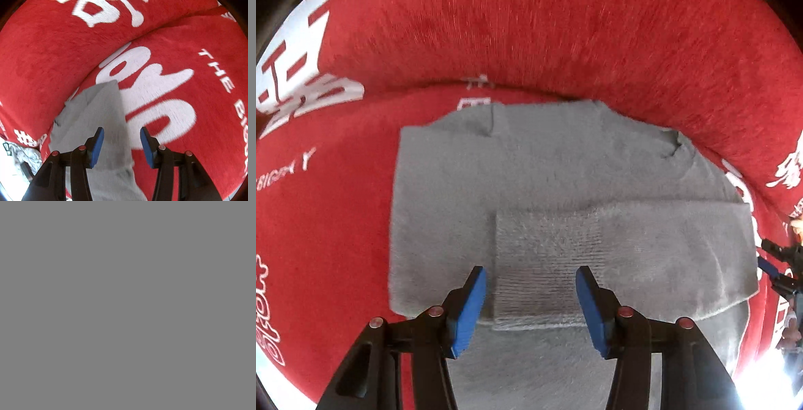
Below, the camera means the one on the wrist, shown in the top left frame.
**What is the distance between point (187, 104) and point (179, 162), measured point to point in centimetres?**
8.8 cm

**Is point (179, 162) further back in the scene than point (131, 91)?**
no

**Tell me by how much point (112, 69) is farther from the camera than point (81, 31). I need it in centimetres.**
9.7 cm

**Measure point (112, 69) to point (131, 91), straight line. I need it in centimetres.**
7.4 cm

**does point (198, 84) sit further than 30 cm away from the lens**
no

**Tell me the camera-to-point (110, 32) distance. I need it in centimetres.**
12.9 cm

